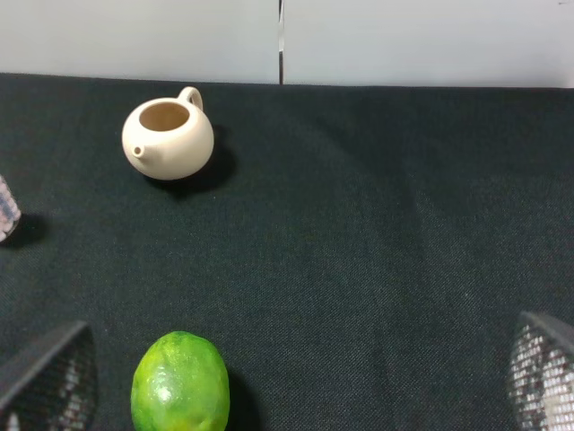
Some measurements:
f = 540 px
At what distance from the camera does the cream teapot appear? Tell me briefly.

Its depth is about 19.8 inches.

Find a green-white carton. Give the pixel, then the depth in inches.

I can't find the green-white carton in this picture.

